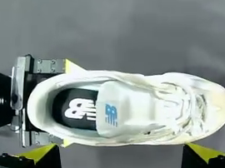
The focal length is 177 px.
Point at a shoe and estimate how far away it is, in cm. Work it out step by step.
Location: (134, 110)
Endpoints: (128, 145), (131, 74)
Span in pixels = √((131 - 128)² + (145 - 74)²) = 71 px
Physical span ≈ 8.1 cm
Distance from the camera = focal length × physical span / span in pixels = 177 × 8.1 / 71 = 20.2 cm
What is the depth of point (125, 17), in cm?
28.5
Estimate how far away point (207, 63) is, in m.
0.285
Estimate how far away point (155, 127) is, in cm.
20.2
